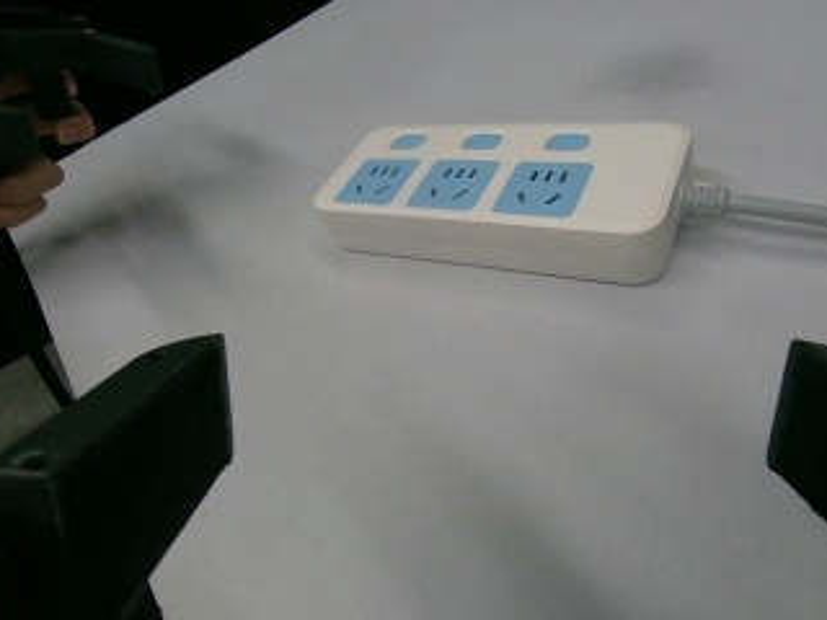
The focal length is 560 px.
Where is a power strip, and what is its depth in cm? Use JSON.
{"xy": [544, 200], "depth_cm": 22.5}
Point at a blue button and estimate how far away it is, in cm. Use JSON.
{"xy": [564, 140], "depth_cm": 24.9}
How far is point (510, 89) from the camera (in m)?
0.353
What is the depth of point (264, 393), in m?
0.243
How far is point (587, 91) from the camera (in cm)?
32.4
